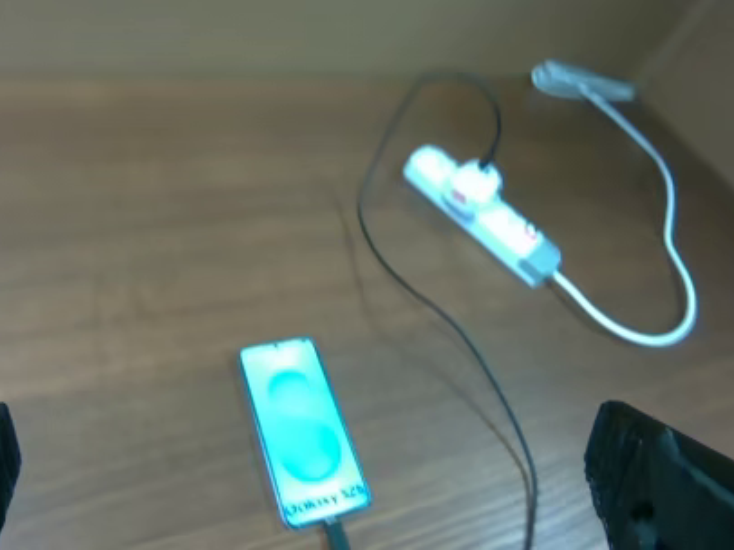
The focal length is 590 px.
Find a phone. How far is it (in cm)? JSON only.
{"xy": [304, 415], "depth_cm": 47.3}
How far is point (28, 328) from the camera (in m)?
0.467
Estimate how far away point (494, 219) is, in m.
0.665
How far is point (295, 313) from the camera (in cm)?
54.3
